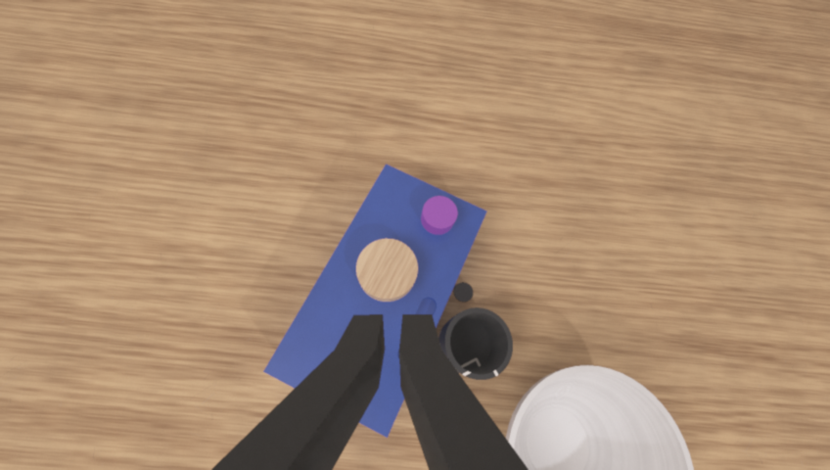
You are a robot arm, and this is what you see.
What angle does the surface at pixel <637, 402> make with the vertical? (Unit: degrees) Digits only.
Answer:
18
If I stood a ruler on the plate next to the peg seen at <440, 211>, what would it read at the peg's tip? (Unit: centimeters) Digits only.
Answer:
1.5
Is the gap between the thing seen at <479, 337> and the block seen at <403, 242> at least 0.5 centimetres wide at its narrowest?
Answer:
yep
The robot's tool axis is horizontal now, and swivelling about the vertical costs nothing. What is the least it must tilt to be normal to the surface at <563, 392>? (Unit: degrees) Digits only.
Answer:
35
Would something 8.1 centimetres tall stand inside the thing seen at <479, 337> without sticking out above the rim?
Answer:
nope
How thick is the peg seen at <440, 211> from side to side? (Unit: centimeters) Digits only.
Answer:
2.8
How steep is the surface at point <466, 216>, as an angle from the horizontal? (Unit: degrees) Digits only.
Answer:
0
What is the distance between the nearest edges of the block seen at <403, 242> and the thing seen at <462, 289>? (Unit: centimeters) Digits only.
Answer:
0.7
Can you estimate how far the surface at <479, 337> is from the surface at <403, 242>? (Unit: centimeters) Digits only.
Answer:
11.7
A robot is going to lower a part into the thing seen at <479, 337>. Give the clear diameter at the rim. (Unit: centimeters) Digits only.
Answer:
4.7
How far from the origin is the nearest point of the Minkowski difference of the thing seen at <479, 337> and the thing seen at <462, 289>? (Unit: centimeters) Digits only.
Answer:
1.2
